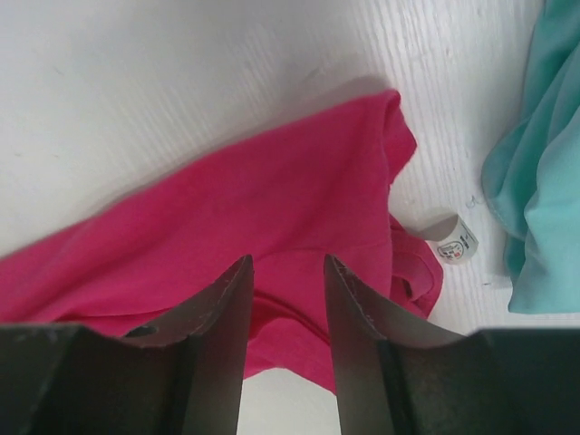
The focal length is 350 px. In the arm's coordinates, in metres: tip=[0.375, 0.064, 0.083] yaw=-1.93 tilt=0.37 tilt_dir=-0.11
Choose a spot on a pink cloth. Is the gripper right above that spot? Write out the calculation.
Pink cloth: at (294, 194)
Going straight down, the gripper lands at: (295, 222)
Offset right in the image ≈ 0.000 m
Offset up in the image ≈ 0.015 m
Image right, in the arm's axes = (cos(yaw), sin(yaw)) = (cos(-1.93), sin(-1.93)) = (-0.352, -0.936)
Image up, in the arm's axes = (-sin(yaw), cos(yaw)) = (0.936, -0.352)
Move = offset right × image right + offset up × image up = 0.000 × (-0.352, -0.936) + 0.015 × (0.936, -0.352) = (0.014, -0.005) m
Goal = tip + move = (0.375, 0.064) + (0.014, -0.005) = (0.389, 0.059) m
Length of the move = √(0.014² + (-0.005)²) = 0.015 m
Lined up (within 0.02 m)? 0.015 < 0.02, so yes
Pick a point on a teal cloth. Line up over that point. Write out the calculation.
Teal cloth: at (536, 208)
Going straight down, the gripper lands at: (295, 222)
Offset right in the image ≈ 0.106 m
Offset up in the image ≈ 0.019 m
Image right, in the arm's axes = (cos(yaw), sin(yaw)) = (cos(-1.93), sin(-1.93)) = (-0.352, -0.936)
Image up, in the arm's axes = (-sin(yaw), cos(yaw)) = (0.936, -0.352)
Move = offset right × image right + offset up × image up = 0.106 × (-0.352, -0.936) + 0.019 × (0.936, -0.352) = (-0.020, -0.106) m
Goal = tip + move = (0.375, 0.064) + (-0.020, -0.106) = (0.355, -0.042) m
Length of the move = √((-0.020)² + (-0.106)²) = 0.108 m
Lined up already (within 0.02 m)? 0.108 ≥ 0.02, so no
